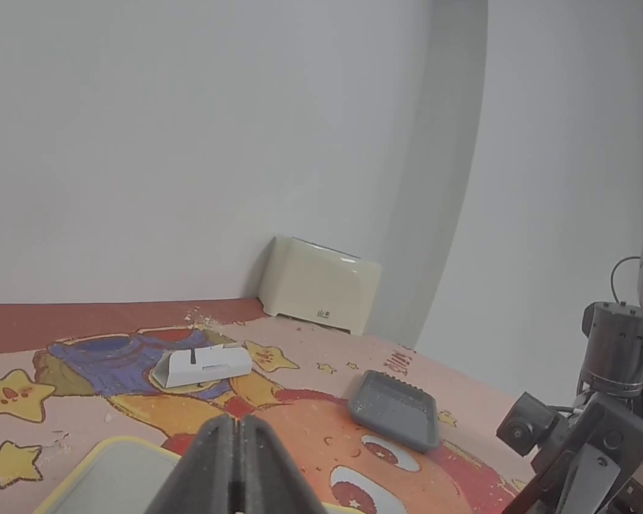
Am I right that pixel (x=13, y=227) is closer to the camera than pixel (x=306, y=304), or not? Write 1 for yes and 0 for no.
1
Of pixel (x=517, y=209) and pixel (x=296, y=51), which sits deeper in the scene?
pixel (x=517, y=209)
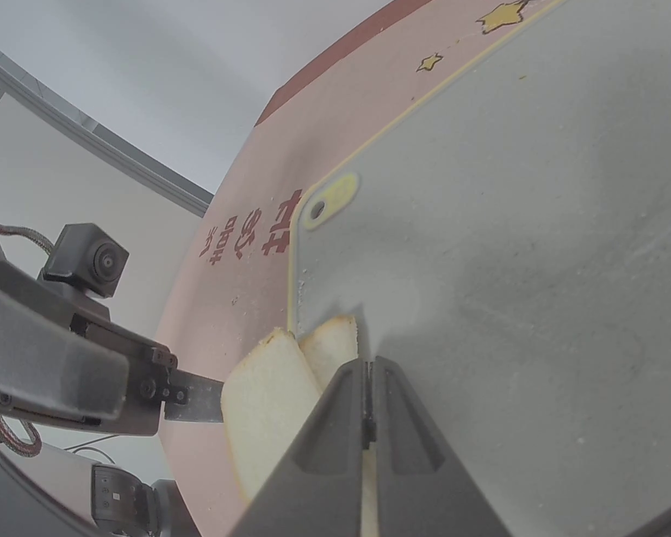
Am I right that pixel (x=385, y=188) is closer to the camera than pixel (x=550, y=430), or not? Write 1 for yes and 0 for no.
0
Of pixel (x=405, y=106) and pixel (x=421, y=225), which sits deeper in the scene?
pixel (x=405, y=106)
